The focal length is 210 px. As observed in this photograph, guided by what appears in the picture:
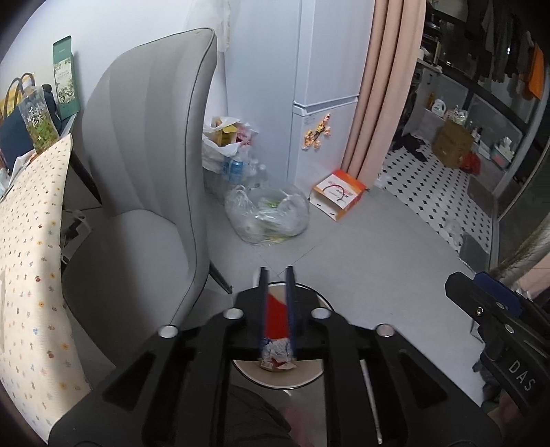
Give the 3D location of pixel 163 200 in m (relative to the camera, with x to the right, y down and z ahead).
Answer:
(-0.283, -0.048, 0.482)

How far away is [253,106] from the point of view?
0.869m

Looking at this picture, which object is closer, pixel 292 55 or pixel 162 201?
pixel 162 201

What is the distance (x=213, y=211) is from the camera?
110.6 centimetres

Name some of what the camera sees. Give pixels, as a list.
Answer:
- dotted cushion [31,258]
- bin [318,373]

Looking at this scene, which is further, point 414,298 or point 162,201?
point 414,298

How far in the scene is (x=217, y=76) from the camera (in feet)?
2.859

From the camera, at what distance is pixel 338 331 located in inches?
2.55

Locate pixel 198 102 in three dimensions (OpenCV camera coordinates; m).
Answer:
(-0.104, -0.161, 0.244)

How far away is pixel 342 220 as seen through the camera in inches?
43.81

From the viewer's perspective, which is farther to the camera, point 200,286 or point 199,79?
point 200,286

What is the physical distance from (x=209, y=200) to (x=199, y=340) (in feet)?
3.793

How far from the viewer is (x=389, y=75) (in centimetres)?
70.2

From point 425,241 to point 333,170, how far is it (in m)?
0.722

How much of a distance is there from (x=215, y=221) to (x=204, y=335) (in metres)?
1.040

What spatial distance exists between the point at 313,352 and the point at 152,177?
1.725 feet

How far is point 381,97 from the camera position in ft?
2.622

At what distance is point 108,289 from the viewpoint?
0.382 metres
